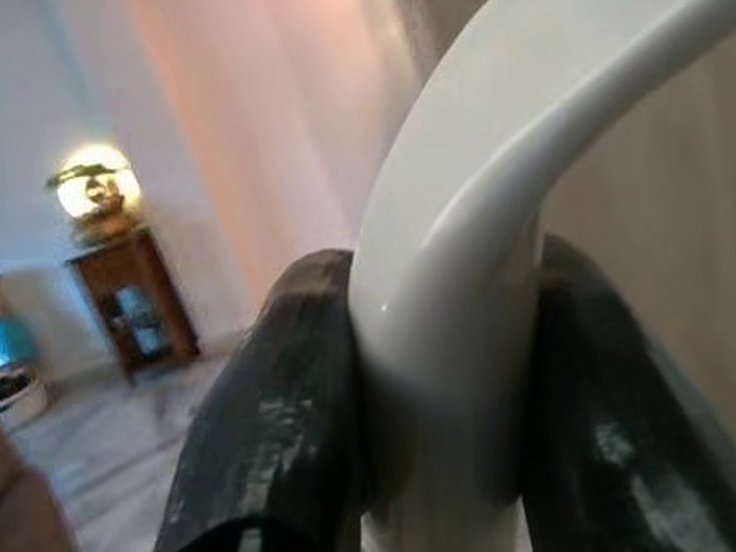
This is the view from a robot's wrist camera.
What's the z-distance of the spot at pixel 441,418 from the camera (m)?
0.068 m.
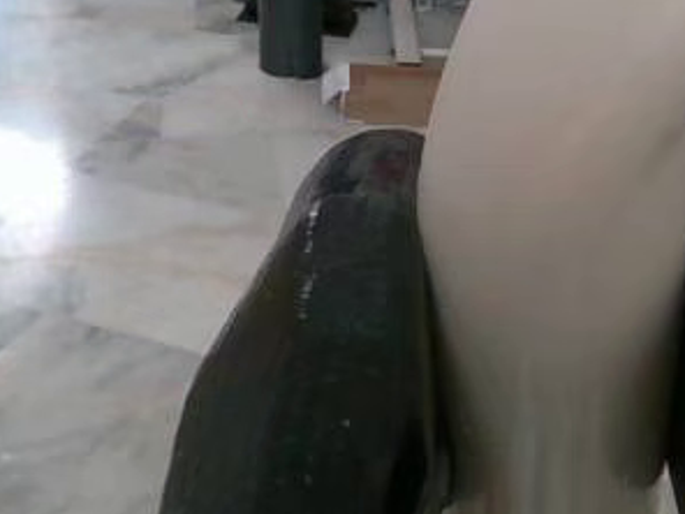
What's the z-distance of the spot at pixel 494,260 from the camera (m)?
0.064 m.
